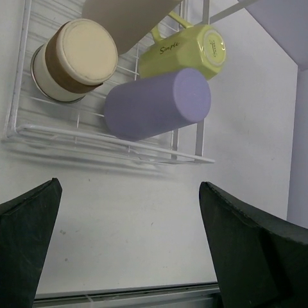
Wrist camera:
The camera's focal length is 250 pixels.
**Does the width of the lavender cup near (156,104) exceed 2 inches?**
Yes.

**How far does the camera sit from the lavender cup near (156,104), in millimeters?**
Roughly 276 millimeters from the viewpoint.

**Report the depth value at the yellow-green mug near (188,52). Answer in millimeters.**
That's 316 millimeters.

